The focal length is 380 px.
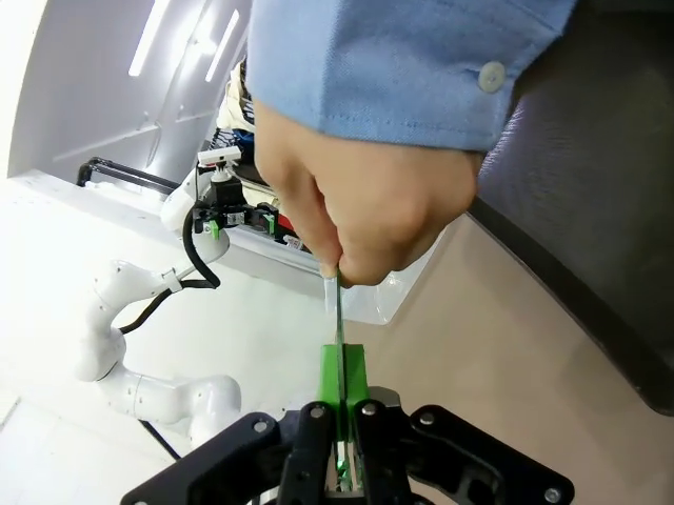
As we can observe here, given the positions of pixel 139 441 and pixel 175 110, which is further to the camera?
pixel 175 110

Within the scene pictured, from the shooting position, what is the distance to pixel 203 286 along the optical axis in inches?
31.69

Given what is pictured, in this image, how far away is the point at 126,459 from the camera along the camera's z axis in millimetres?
2454

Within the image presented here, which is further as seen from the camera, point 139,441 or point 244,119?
point 139,441

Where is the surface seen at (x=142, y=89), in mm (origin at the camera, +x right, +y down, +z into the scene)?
(-1780, -1561, 2906)

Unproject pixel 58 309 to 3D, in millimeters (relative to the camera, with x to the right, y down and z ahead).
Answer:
(-1675, 296, 1830)

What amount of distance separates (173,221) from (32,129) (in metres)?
1.743

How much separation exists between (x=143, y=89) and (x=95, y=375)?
3141 mm

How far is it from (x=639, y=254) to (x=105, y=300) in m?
0.898

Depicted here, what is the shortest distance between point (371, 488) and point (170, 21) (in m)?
3.728

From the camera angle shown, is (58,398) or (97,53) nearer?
(97,53)

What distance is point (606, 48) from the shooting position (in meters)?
0.288

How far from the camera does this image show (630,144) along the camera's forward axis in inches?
9.91

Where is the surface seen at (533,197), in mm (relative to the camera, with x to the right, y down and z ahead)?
(216, -70, 377)

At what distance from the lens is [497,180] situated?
0.455m

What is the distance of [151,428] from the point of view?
2.689ft

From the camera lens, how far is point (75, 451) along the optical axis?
2212 mm

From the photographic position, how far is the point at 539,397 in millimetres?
278

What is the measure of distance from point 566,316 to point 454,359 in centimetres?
16.4

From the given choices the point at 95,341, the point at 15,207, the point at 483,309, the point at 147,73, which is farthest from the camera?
the point at 147,73

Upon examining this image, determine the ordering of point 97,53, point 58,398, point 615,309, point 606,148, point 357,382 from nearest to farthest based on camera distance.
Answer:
point 357,382, point 615,309, point 606,148, point 97,53, point 58,398

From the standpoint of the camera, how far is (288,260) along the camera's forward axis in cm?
214.9

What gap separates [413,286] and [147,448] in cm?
276.8
